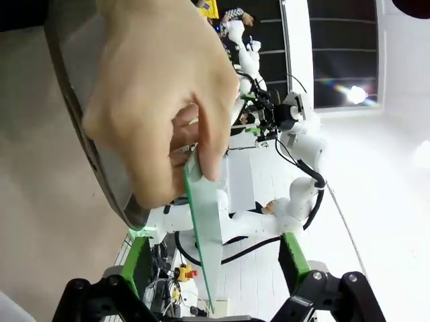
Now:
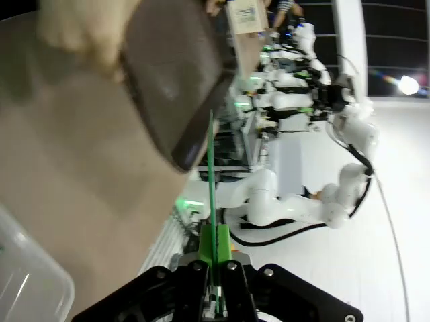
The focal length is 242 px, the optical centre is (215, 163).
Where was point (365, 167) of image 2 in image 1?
[316, 180]
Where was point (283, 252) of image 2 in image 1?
[241, 268]
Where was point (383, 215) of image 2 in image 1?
[339, 221]
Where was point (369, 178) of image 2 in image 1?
[321, 190]
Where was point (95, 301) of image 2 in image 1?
out of view
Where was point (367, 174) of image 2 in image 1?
[318, 186]
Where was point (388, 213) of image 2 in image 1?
[344, 220]
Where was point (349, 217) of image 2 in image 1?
[303, 229]
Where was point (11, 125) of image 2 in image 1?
out of view
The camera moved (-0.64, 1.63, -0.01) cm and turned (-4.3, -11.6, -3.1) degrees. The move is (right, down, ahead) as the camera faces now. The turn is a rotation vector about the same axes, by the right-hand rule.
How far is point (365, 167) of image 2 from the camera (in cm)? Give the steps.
Same point in image 1: (316, 180)
Lens distortion: too large to triangulate
Estimated depth ≈ 69.8 cm
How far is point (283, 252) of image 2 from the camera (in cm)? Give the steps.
Same point in image 1: (241, 268)
Lens distortion: too large to triangulate
Estimated depth ≈ 277.8 cm
